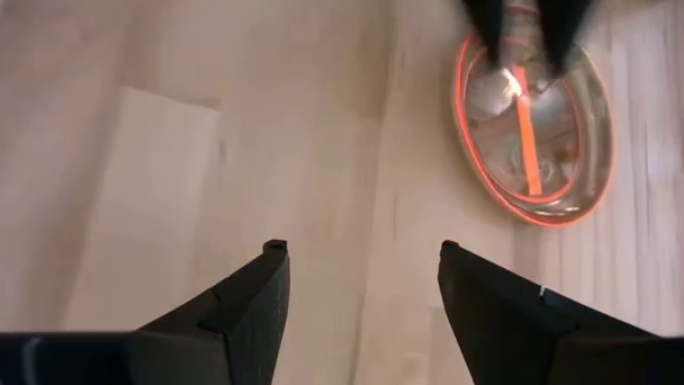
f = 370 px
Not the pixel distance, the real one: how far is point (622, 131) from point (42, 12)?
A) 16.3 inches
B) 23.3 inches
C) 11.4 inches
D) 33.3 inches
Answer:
A)
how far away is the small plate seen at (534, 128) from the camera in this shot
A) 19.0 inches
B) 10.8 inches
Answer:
B)
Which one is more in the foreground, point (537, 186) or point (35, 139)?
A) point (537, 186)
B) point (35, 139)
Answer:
B)
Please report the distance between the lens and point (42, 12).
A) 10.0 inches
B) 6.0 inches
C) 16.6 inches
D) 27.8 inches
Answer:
B)
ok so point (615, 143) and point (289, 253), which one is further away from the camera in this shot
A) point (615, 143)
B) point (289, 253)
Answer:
A)
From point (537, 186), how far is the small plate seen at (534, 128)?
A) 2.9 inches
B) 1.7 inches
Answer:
B)
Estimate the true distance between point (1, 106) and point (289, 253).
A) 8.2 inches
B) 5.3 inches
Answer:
B)
